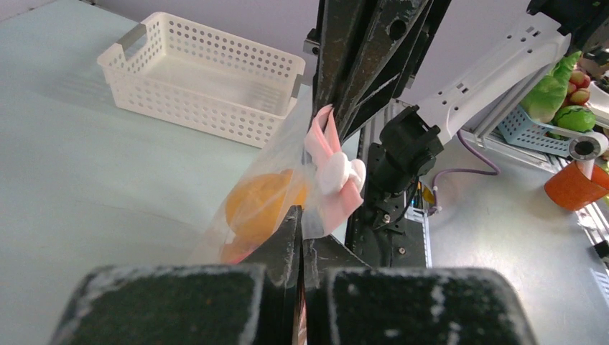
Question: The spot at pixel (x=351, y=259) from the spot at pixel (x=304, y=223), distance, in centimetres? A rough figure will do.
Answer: 3 centimetres

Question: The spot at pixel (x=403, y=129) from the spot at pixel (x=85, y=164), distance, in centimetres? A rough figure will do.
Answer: 45 centimetres

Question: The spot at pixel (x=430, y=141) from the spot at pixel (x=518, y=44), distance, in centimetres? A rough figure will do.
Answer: 16 centimetres

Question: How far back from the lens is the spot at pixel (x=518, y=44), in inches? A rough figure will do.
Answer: 16 inches

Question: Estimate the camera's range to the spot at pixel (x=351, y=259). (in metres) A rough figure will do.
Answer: 0.08 metres

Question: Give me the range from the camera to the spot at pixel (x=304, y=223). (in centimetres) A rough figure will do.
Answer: 12 centimetres

